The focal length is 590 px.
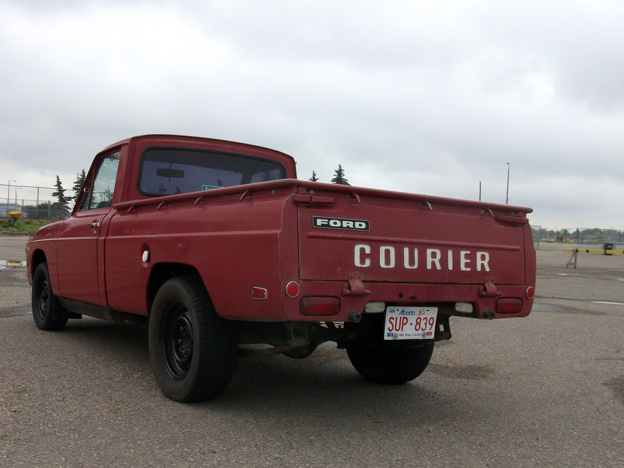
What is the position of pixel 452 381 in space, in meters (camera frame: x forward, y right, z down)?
(4.88, 1.16, 1.22)

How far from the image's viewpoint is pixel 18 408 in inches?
147

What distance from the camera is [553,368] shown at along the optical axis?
5449mm

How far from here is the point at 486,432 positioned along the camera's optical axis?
362 centimetres

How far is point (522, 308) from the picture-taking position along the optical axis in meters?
4.10

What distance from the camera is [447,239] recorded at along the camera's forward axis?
12.5 ft

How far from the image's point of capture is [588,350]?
6234mm

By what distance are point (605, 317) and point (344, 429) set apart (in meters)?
6.40

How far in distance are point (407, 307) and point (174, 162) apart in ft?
8.74

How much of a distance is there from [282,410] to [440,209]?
168cm

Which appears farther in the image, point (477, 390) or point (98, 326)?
point (98, 326)

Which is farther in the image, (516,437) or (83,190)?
(83,190)

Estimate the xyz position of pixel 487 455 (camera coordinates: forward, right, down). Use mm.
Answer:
(3225, 959, 1208)

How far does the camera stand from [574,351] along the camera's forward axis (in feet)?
20.3

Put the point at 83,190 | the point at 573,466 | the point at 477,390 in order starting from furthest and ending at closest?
the point at 83,190
the point at 477,390
the point at 573,466

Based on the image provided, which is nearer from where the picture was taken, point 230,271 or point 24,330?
point 230,271

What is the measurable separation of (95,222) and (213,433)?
2549 mm

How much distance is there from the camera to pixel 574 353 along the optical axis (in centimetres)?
609

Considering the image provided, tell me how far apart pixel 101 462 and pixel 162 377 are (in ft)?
3.93

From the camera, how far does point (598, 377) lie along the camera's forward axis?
5.08 metres

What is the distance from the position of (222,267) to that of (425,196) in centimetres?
135

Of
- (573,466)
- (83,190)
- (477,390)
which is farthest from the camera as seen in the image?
(83,190)

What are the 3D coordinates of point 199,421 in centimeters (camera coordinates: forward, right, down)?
(358, -68, 114)
